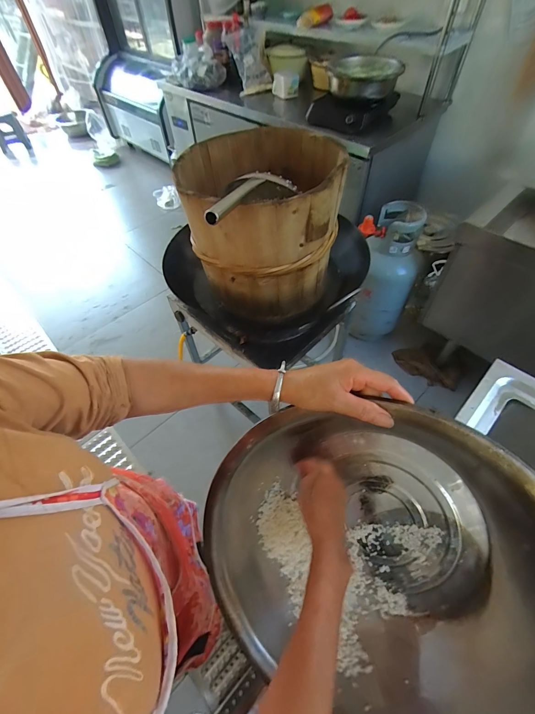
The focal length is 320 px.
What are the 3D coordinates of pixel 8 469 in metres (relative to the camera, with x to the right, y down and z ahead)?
(-0.173, 0.075, 0.214)

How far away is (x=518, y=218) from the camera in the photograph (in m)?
1.086

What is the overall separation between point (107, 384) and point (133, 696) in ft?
0.827

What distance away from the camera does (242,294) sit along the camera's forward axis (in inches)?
32.16

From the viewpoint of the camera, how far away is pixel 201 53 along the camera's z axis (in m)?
1.926

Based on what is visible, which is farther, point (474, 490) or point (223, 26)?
point (223, 26)

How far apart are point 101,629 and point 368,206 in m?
1.931

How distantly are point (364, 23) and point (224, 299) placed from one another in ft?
5.644

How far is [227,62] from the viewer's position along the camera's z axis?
1.974 m

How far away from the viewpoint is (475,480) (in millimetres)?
398

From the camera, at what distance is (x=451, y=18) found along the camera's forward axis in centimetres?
132.6

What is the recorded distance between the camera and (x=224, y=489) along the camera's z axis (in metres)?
0.422

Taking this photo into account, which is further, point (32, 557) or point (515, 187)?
point (515, 187)

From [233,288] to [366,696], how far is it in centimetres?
75.8

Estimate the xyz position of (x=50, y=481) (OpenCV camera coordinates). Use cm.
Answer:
(-15.9, 9.1, 23.4)

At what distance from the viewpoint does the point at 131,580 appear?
0.858ft

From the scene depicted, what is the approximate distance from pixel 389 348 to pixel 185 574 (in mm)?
1395

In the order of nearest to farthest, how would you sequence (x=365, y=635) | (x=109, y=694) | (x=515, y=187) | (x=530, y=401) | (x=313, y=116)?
1. (x=109, y=694)
2. (x=365, y=635)
3. (x=530, y=401)
4. (x=515, y=187)
5. (x=313, y=116)

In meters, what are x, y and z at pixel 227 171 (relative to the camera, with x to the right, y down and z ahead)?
(-0.103, -0.479, 0.824)

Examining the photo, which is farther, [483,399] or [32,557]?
[483,399]

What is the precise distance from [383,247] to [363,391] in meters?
1.212

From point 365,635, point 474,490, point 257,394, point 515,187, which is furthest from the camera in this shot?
point 515,187

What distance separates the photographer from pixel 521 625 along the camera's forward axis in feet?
1.125
